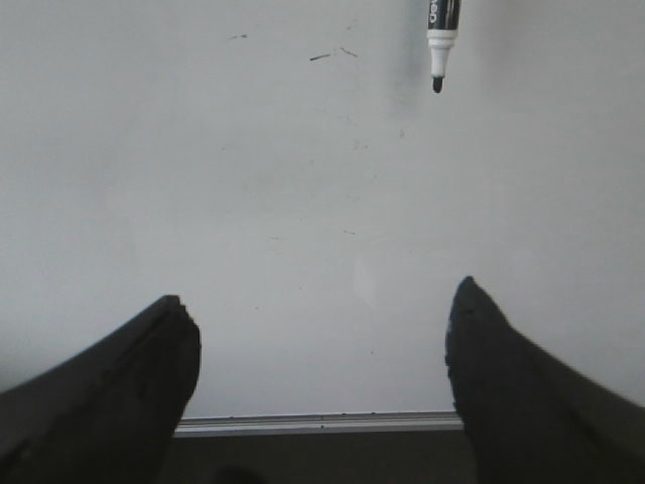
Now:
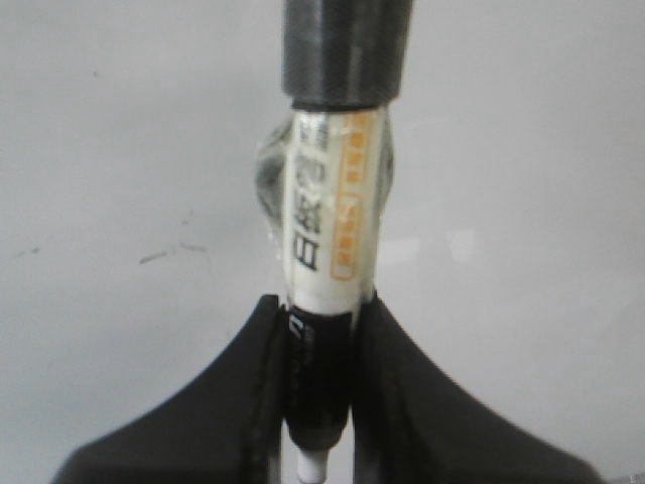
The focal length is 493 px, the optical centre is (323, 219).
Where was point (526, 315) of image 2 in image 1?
[598, 167]
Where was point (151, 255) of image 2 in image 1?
[319, 55]
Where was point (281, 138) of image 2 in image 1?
out of view
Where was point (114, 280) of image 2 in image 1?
[288, 74]
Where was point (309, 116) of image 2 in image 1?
out of view
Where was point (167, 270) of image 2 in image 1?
[327, 71]
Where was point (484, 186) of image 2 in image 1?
[573, 28]
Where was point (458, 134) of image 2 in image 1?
out of view
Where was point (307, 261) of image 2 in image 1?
out of view
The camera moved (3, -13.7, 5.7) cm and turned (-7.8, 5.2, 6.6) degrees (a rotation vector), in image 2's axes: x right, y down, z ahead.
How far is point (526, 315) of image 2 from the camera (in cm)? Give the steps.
Match in image 1: (598, 167)
Lens distortion: small
Without the rotation = (598, 167) rotated by (7.8, -5.2, -6.6) degrees = (537, 73)
Disparity in y = 73 - 315 = -242 px
Pixels from centre = 73 - 219 = -146 px
Depth = (focal length × move down - pixels from centre × move ahead) / disparity = (493 × (-13.7) - (-146) × 5.7) / (-242) = (-6754.1 - (-832.2)) / (-242) = -5921.9 / (-242) = 24.5 cm
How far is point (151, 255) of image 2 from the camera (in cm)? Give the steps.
Match in image 1: (319, 55)
Lens distortion: small
Without the rotation = (319, 55) rotated by (7.8, -5.2, -6.6) degrees = (248, -21)
Disparity in y = -21 - 255 = -276 px
Pixels from centre = -21 - 219 = -240 px
Depth = (focal length × move down - pixels from centre × move ahead) / disparity = (493 × (-13.7) - (-240) × 5.7) / (-276) = (-6754.1 - (-1368)) / (-276) = -5386.1 / (-276) = 19.5 cm
